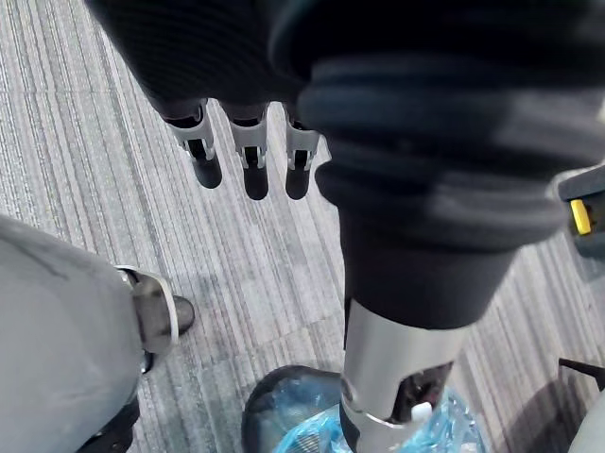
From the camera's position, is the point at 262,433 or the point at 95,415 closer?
the point at 95,415

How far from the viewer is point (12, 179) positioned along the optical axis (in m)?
0.36

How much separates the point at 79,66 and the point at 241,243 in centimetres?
35.8

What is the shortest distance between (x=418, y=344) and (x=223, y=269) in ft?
1.38

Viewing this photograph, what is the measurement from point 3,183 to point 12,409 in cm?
41.8

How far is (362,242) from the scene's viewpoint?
6.1 centimetres

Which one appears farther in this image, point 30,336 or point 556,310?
point 556,310

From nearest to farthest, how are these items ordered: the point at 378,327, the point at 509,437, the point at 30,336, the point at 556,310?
the point at 378,327, the point at 30,336, the point at 509,437, the point at 556,310

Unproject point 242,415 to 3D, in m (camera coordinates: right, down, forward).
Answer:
(-0.098, 0.263, 0.420)

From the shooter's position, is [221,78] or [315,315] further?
[315,315]

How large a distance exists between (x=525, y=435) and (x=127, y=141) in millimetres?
1067

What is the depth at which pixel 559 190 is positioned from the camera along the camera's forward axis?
109.1 centimetres

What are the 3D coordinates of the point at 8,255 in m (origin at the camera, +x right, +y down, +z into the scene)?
(-0.109, 0.007, 0.102)

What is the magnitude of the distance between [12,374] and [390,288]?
12.0 cm

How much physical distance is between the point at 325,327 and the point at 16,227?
45.4cm

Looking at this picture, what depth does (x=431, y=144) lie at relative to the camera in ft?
0.15

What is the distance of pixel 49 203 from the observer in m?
0.37

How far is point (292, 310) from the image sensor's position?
0.49 meters

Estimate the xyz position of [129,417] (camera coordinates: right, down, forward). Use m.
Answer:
(-0.096, 0.097, 0.152)

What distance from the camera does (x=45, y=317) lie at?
0.10 meters

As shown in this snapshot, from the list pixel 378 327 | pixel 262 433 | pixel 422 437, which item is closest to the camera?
pixel 378 327

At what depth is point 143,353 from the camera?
16.0 cm

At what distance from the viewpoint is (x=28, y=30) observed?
406 mm
